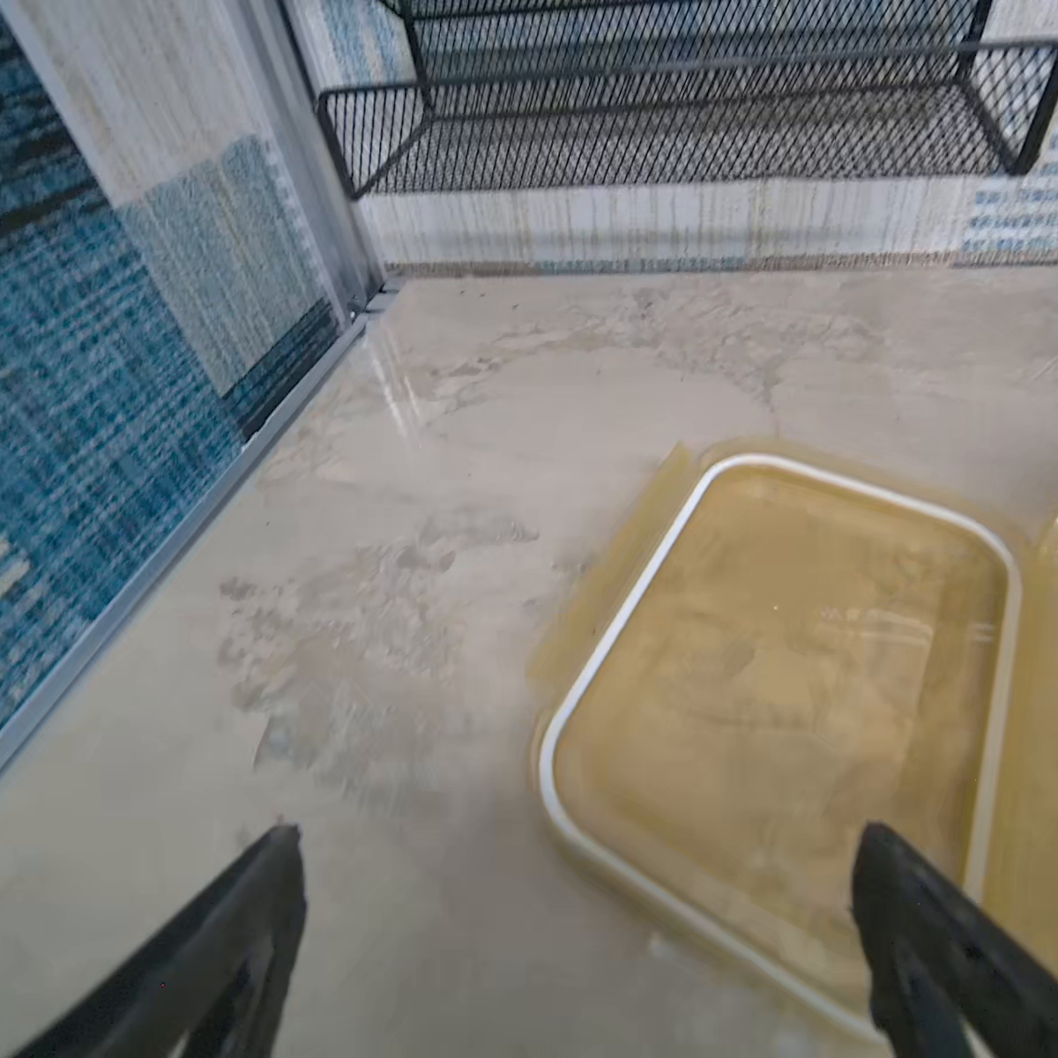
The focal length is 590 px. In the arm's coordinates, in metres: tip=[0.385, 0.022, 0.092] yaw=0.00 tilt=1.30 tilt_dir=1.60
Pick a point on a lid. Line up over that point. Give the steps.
Lid: pixel (788, 696)
Spot straight below the gripper: (612, 973)
Offset right in the image ≈ 0.060 m
Offset up in the image ≈ 0.067 m
Image right, in the arm's axes = (cos(yaw), sin(yaw)) = (cos(0.00), sin(0.00)) = (1.000, 0.000)
Image up, in the arm's axes = (-sin(yaw), cos(yaw)) = (0.000, 1.000)
Move = offset right · image right + offset up · image up = 0.060 · (1.000, 0.000) + 0.067 · (0.000, 1.000) = (0.060, 0.067) m
Target = tip + move = (0.385, 0.022) + (0.060, 0.067) = (0.445, 0.089) m
Length of the move = √(0.060² + 0.067²) = 0.090 m
Lined up already (within 0.02 m)? 0.090 ≥ 0.02, so no
